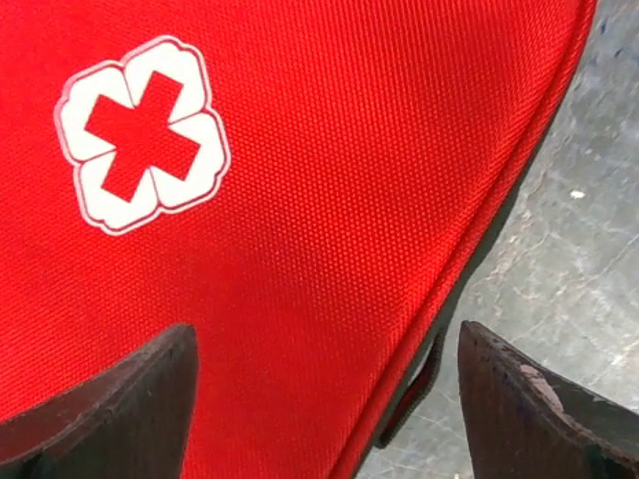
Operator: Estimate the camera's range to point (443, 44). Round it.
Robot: 18 centimeters
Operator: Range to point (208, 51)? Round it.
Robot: 19 centimeters
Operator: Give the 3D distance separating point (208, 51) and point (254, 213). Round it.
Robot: 5 centimeters
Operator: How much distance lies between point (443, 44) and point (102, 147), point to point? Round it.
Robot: 11 centimeters
